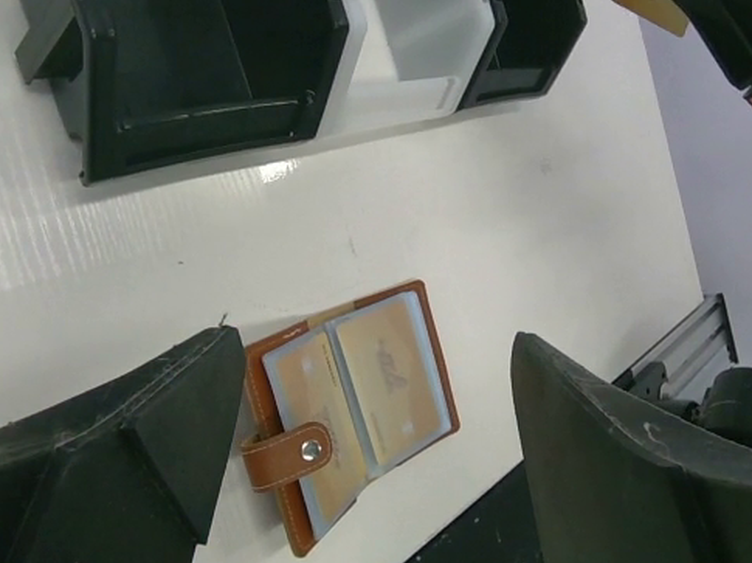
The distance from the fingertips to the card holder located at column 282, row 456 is 14.1 cm.
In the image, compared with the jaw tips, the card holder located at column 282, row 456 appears lower.
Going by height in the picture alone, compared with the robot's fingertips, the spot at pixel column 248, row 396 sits lower.
